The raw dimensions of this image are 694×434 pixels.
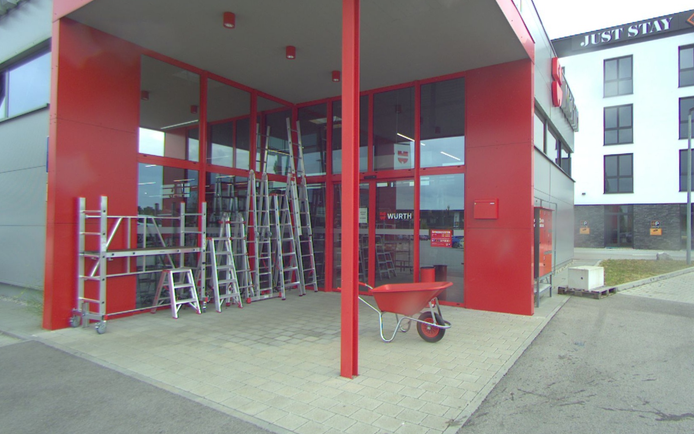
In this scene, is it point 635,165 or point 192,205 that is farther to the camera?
point 635,165

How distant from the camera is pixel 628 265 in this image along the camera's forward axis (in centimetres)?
1323

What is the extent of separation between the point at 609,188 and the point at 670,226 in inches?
162

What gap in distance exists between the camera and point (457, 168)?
7258 millimetres

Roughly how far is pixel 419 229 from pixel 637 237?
85.0 ft

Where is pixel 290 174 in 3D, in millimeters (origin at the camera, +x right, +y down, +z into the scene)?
(-1151, -830, 8570)

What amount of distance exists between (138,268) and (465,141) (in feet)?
18.5

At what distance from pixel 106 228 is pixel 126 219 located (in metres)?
0.29

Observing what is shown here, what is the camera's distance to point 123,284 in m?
6.43

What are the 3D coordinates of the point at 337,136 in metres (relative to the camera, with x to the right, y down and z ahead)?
(-0.09, -0.74, 3.97)

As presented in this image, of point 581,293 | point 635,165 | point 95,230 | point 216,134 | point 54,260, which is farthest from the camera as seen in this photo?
point 635,165

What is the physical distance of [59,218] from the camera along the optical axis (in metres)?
5.73

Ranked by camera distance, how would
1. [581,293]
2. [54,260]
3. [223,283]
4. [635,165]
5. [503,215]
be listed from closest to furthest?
[54,260] → [503,215] → [223,283] → [581,293] → [635,165]

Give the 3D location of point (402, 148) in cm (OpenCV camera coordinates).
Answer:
(740, -864, 5465)

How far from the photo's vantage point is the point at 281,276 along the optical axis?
7974mm

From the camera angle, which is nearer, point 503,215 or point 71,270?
point 71,270

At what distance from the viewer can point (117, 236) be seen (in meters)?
6.37

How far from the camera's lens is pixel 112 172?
6292mm

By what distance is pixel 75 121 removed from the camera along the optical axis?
5.88 metres

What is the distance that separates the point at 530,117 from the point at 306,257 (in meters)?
5.13

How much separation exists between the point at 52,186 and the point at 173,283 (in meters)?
2.03

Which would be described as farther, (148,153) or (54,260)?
(148,153)

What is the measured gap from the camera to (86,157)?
6005 millimetres
